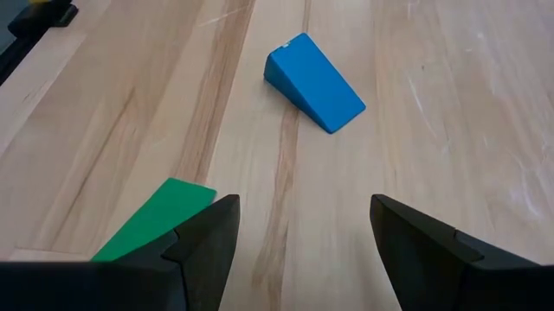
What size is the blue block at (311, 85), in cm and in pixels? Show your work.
Actual span ~ 5.7 cm
Opposite edges: (279, 47), (343, 124)
Apparent span = sqrt((343 - 279)**2 + (124 - 47)**2) = 100 px
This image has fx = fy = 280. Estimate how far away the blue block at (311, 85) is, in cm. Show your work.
Distance from the camera = focal length * actual span / apparent span = 280 * 5.7 / 100 = 16.0 cm
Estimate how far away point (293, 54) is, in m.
0.160
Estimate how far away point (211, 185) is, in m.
0.150
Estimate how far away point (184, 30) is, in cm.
22.3
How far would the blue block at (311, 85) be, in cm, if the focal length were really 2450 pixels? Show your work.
Distance from the camera = focal length * actual span / apparent span = 2450 * 5.7 / 100 = 139.7 cm
